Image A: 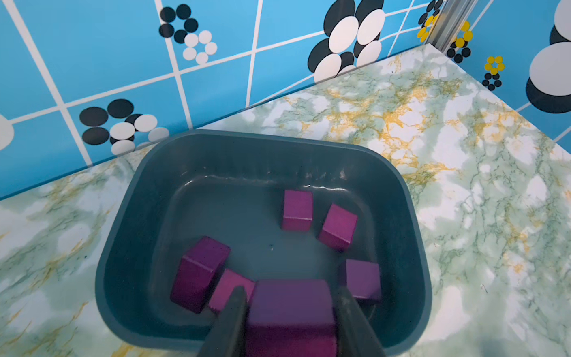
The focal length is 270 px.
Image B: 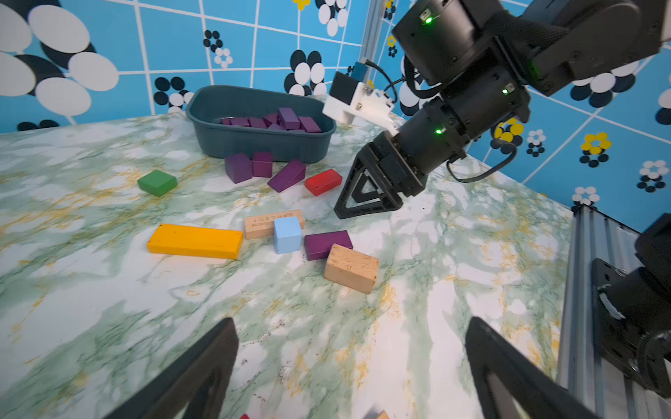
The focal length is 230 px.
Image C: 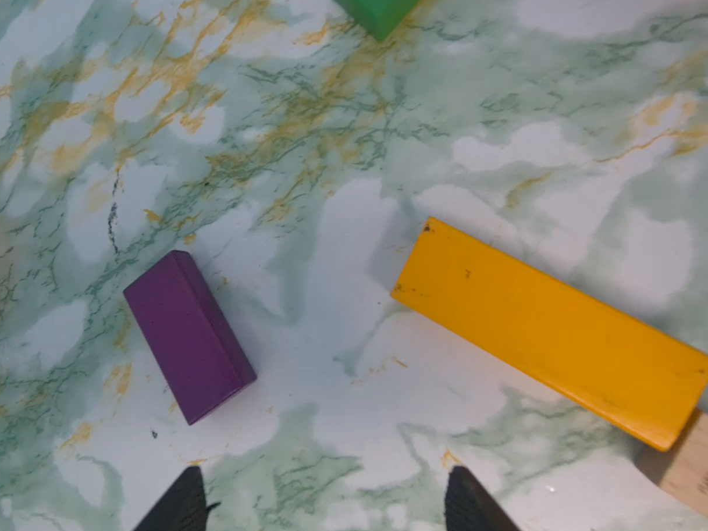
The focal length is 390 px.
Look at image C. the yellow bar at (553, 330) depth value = 129 mm
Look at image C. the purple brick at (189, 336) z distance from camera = 149 mm
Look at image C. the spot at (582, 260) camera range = 143 mm
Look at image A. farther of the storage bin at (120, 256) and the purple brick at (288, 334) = the storage bin
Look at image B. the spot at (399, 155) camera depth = 214 mm
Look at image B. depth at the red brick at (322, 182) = 399 mm
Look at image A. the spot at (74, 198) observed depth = 282 mm
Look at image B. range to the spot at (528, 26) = 170 mm
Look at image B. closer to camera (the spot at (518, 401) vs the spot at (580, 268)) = the spot at (518, 401)
